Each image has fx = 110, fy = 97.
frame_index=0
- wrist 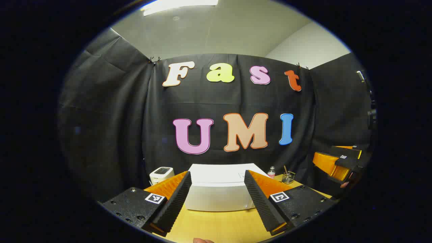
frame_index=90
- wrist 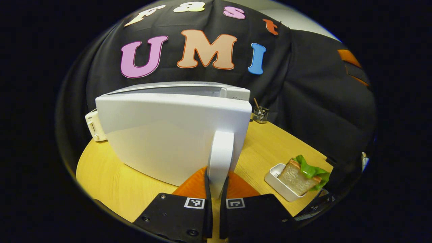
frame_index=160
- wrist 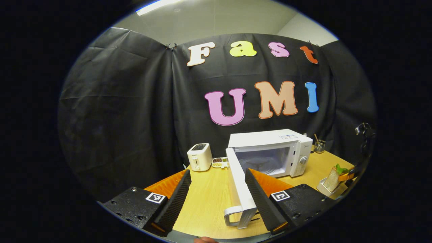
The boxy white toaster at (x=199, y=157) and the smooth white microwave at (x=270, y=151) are 43.0 centimeters apart.
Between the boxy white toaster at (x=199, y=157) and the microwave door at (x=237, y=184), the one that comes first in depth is the microwave door.
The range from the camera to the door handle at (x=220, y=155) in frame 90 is 9.1 centimeters.
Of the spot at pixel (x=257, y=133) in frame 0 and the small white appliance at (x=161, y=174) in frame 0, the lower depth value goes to the small white appliance at (x=161, y=174) in frame 0.
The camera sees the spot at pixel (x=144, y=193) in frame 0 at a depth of 5.7 centimeters.
